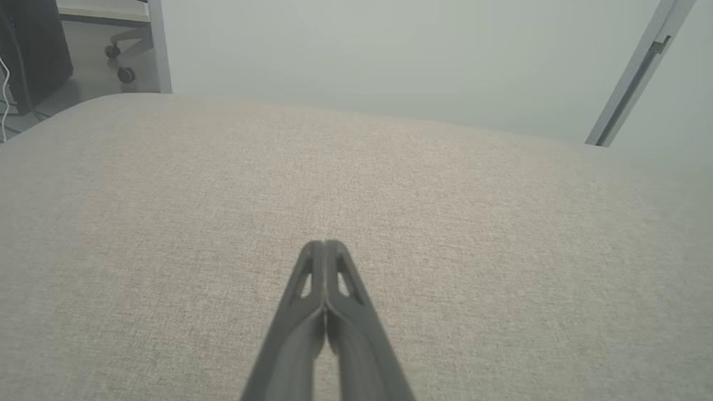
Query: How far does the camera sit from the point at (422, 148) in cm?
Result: It's 40.1 centimetres away.
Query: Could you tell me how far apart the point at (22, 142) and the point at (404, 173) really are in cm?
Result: Around 37.6 centimetres.
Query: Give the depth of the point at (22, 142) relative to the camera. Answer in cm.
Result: The depth is 32.0 centimetres.
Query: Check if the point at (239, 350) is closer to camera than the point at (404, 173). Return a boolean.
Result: True
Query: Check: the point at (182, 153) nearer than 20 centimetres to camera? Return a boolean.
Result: False
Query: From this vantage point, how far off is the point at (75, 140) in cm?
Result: Roughly 33.1 centimetres from the viewpoint.
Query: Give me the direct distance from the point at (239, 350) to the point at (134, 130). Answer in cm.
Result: The distance is about 28.4 centimetres.
